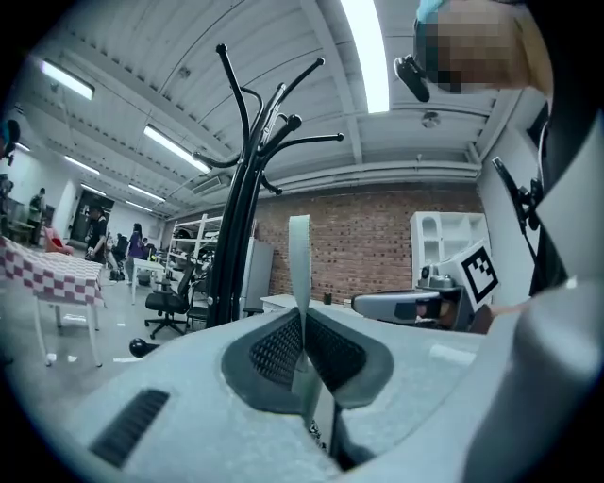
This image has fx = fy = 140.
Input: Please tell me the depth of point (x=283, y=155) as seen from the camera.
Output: approx. 83.5 in
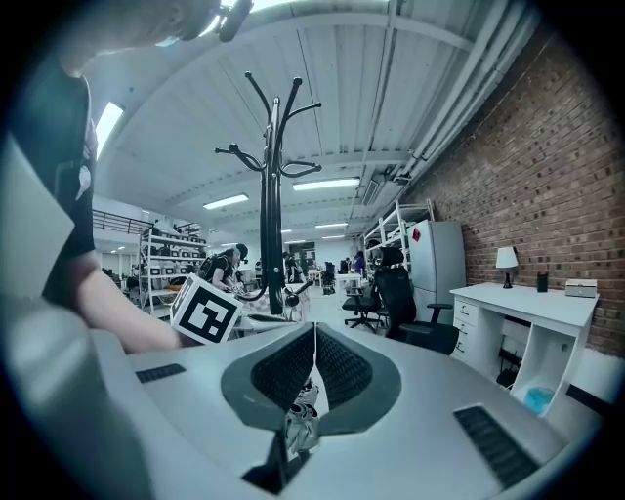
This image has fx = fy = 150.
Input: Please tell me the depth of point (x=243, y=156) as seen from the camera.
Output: approx. 11.6 in
